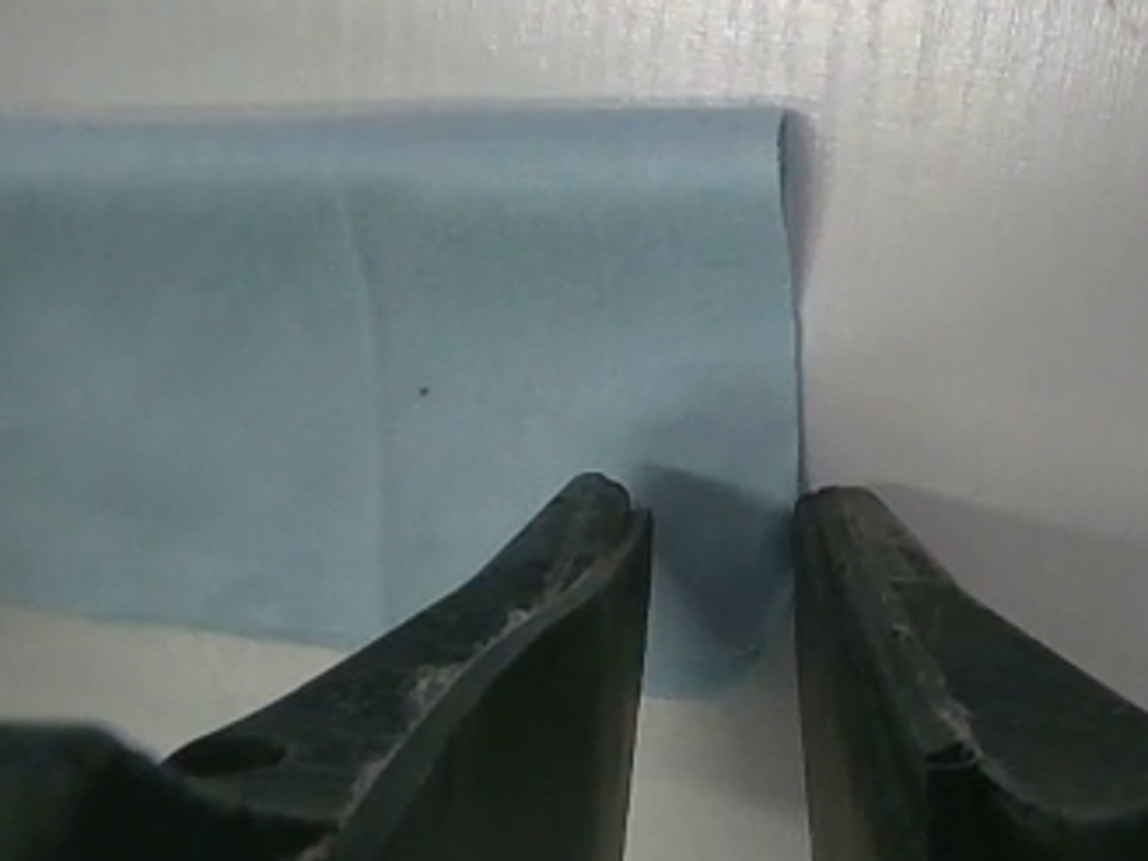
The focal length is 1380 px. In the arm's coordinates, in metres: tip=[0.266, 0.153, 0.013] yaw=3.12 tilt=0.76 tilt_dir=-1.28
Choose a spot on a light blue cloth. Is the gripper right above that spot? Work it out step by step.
Light blue cloth: pixel (232, 376)
Going straight down, the gripper lands at: (734, 503)
Gap right in the image ≈ -0.065 m
Gap up in the image ≈ 0.011 m
Image right, in the arm's axes = (cos(yaw), sin(yaw)) = (cos(3.12), sin(3.12)) = (-1.000, 0.022)
Image up, in the arm's axes = (-sin(yaw), cos(yaw)) = (-0.022, -1.000)
Move = gap right · image right + gap up · image up = -0.065 · (-1.000, 0.022) + 0.011 · (-0.022, -1.000) = (0.065, -0.012) m
New position = tip + move = (0.266, 0.153) + (0.065, -0.012) = (0.331, 0.141) m
Length of the move = √(0.065² + (-0.012)²) = 0.066 m
Lined up (within 0.02 m)? 0.066 ≥ 0.02, so no
